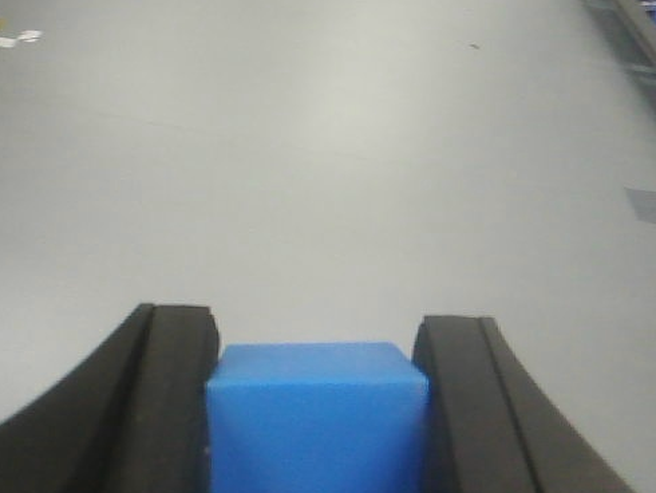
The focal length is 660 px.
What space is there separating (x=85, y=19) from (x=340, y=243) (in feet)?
4.205

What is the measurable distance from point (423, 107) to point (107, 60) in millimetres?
954

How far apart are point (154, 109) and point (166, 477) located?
5.977ft

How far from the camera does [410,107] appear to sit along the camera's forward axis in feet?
6.301

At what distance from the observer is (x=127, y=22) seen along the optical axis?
2144 mm

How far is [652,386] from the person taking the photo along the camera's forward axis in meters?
1.366

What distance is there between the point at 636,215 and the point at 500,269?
46.6 centimetres

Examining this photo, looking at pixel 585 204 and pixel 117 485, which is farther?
pixel 585 204

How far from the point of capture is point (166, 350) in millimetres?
108

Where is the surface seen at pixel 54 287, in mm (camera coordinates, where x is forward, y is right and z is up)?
(1330, -555, -83)

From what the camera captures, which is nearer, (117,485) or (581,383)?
(117,485)

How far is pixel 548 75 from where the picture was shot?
7.165 ft

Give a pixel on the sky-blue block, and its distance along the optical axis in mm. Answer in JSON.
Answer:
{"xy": [315, 445], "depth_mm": 113}

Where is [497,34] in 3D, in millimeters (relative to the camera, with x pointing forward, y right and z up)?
(2371, 602, 758)

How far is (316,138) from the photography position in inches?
69.15

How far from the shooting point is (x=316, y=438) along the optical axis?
0.112 m

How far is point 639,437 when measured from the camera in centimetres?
127.2
